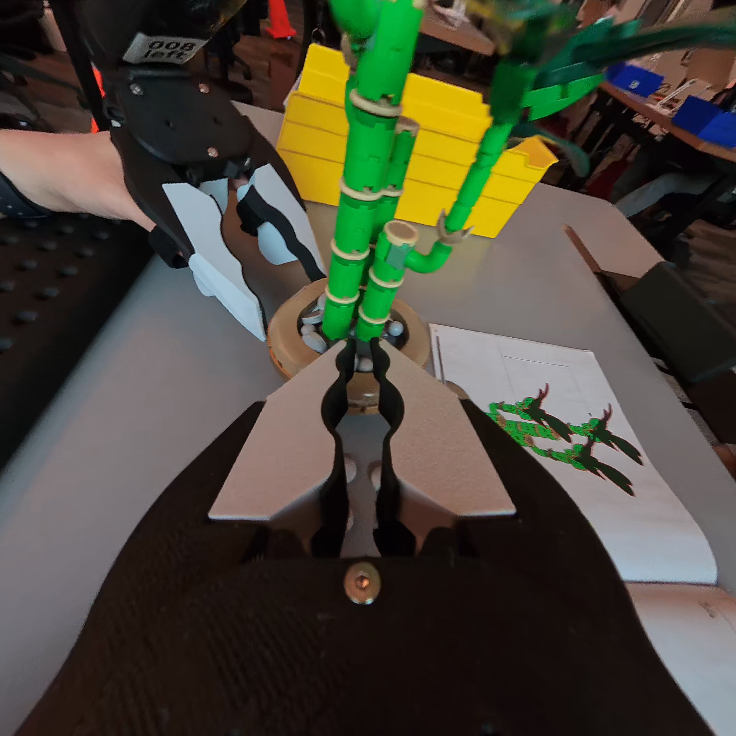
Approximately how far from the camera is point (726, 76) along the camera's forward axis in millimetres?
1457

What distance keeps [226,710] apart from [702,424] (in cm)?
42.6

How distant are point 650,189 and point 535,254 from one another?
2262mm

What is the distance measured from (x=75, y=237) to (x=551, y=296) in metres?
0.453

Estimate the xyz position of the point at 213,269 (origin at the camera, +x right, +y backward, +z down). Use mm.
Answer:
(-93, -186, -59)

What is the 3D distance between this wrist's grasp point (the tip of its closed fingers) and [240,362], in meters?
0.114

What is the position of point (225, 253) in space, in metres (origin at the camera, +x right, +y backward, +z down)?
(-0.088, -0.190, -0.071)

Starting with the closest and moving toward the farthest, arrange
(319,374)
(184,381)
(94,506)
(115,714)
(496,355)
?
(115,714), (319,374), (94,506), (184,381), (496,355)

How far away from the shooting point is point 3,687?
11.6 cm

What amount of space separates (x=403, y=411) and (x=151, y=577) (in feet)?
0.217

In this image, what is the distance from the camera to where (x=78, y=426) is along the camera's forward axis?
0.174 meters

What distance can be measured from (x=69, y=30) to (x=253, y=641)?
0.778 m

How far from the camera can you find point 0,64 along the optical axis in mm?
1530

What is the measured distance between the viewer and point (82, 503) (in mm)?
154

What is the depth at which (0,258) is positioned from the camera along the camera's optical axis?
20.2cm

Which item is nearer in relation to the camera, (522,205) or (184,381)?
(184,381)

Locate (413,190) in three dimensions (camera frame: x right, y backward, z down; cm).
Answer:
(5.3, -35.8, -20.5)

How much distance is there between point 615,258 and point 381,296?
19.93 inches

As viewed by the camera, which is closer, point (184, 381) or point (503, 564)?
point (503, 564)

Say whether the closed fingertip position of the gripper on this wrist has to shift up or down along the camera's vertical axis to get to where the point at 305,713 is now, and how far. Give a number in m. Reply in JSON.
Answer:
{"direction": "down", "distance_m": 0.056}

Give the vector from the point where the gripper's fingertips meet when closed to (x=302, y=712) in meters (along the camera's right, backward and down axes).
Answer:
(-0.007, 0.115, 0.056)

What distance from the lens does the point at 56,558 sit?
0.140 metres

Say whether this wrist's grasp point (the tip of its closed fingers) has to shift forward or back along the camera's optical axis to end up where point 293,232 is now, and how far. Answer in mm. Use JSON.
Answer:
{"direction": "forward", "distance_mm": 74}

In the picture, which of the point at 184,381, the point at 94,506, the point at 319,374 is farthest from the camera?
the point at 184,381

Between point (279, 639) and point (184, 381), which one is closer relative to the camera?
point (279, 639)

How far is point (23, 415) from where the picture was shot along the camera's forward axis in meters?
0.163

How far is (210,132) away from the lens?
19.1 centimetres
